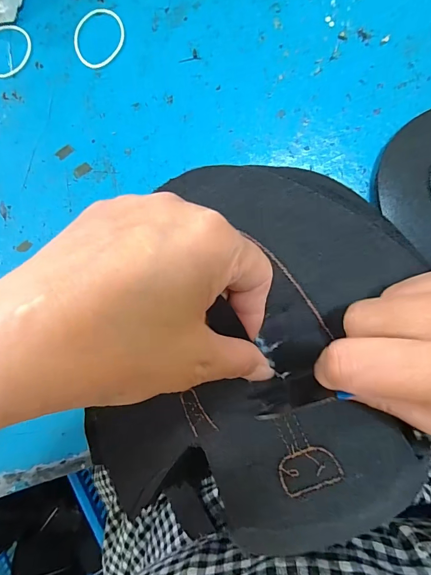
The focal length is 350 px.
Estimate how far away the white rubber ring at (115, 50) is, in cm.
27.5
